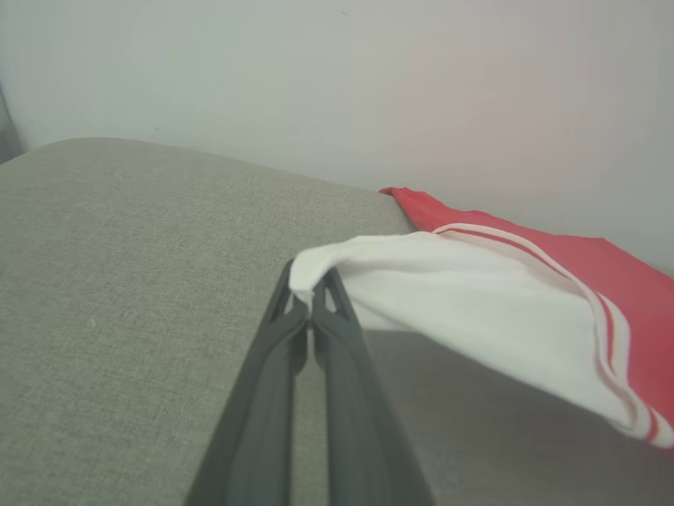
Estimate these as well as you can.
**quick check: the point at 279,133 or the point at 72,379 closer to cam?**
point at 72,379

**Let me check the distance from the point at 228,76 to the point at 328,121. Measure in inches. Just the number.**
6.4

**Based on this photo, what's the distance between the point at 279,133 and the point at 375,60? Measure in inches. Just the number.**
7.2

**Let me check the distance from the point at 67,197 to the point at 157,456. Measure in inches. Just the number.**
9.4

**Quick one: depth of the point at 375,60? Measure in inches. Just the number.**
18.6

